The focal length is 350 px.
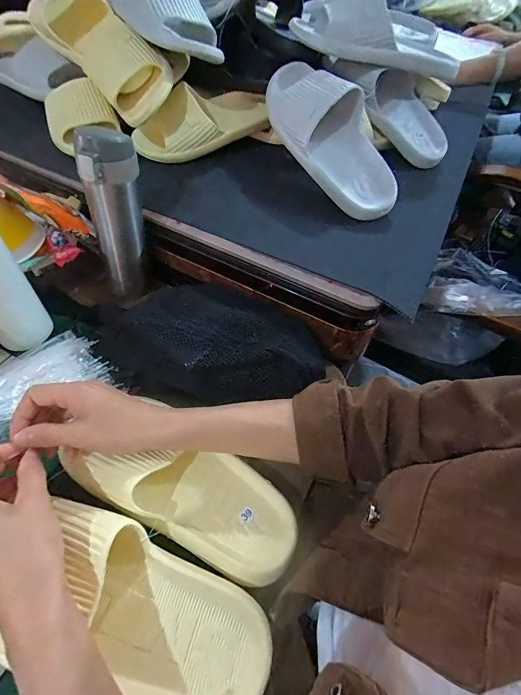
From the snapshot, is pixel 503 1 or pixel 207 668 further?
pixel 503 1

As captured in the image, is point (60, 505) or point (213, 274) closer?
point (60, 505)

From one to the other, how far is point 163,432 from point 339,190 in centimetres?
38.9

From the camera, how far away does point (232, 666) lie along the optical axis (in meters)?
0.287

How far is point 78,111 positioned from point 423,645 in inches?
28.43

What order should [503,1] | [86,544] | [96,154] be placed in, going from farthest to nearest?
[503,1]
[96,154]
[86,544]

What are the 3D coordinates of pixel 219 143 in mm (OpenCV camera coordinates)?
(-68, -343, 545)

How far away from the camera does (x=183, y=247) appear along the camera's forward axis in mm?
480

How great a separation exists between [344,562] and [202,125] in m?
0.598

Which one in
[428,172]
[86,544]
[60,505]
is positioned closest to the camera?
[86,544]

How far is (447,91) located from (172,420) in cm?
72.6

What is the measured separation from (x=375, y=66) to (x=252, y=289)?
0.411 metres

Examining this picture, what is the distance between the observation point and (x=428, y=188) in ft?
1.829

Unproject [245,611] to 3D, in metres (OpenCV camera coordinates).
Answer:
(-0.012, 0.207, 0.297)

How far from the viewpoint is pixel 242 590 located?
30.9 centimetres

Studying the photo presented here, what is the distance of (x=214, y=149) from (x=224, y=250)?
0.761ft

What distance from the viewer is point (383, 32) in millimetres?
469

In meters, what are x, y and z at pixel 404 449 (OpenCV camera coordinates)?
(0.127, 0.088, 0.315)

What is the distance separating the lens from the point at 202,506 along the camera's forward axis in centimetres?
34.7

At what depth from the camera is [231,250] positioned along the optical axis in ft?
1.444

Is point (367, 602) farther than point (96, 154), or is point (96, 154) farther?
point (96, 154)

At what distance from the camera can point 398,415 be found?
31.8cm

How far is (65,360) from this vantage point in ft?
1.295
